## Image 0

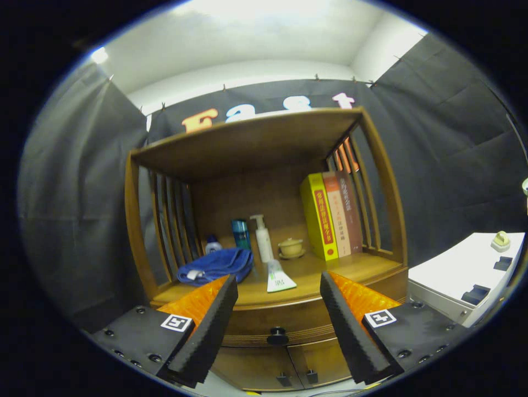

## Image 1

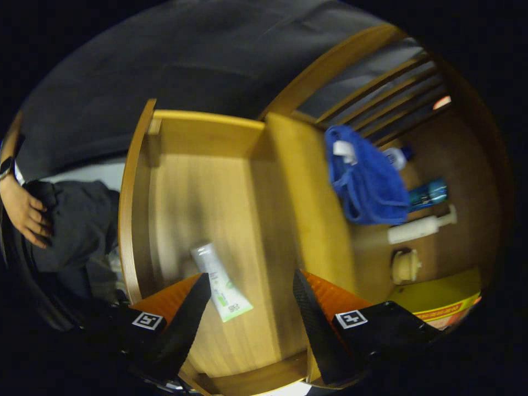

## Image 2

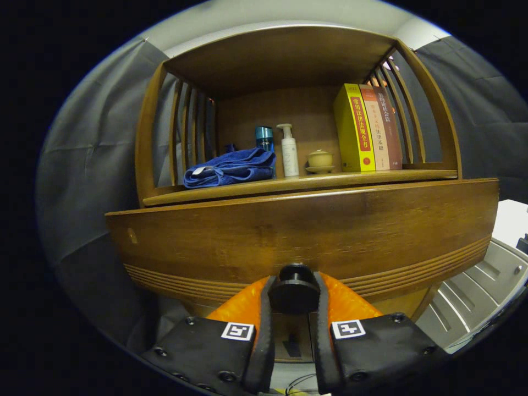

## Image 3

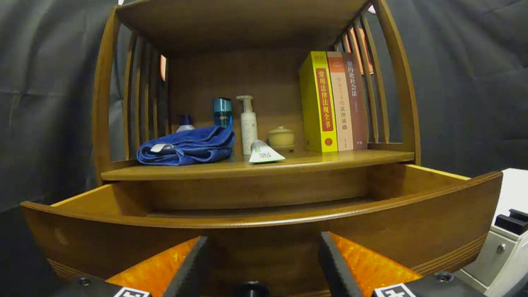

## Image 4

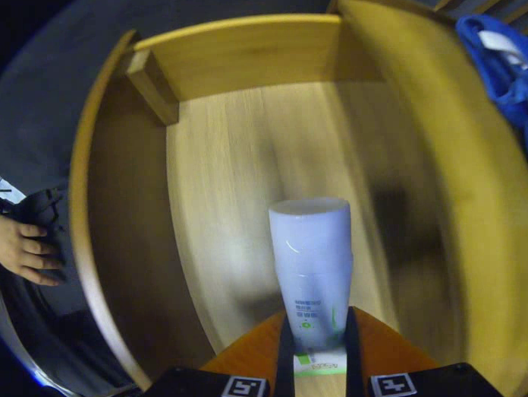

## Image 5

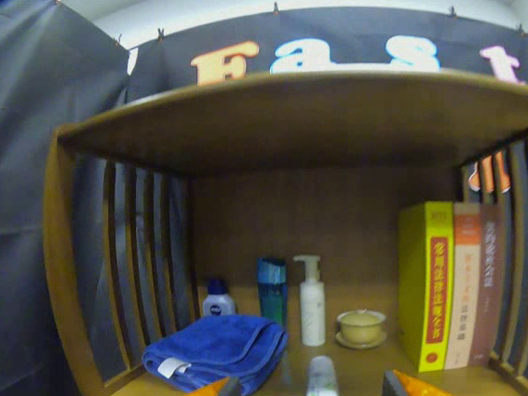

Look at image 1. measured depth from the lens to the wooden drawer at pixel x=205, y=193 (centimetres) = 29.3
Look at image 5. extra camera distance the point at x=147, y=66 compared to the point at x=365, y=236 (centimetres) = 34.6
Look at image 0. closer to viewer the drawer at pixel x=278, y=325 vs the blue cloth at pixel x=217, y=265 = drawer
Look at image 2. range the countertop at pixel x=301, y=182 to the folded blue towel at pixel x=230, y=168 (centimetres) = 16.6
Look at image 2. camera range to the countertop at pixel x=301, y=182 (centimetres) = 22.3
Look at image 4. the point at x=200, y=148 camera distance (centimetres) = 30.6
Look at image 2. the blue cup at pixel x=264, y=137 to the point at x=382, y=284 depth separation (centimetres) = 37.8
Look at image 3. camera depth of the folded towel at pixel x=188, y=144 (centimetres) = 45.2
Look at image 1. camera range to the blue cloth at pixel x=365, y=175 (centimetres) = 25.7
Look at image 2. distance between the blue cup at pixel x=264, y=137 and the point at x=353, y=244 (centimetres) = 45.5
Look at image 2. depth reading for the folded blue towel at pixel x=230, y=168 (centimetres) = 33.8
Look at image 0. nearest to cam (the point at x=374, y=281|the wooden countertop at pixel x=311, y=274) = point at x=374, y=281
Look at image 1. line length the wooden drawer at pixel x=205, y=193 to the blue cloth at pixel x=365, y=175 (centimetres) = 26.7
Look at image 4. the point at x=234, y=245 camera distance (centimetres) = 27.8
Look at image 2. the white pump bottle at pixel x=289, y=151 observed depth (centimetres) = 51.5
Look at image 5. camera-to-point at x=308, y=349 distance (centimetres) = 47.9
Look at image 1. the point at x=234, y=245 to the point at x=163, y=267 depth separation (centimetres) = 6.3
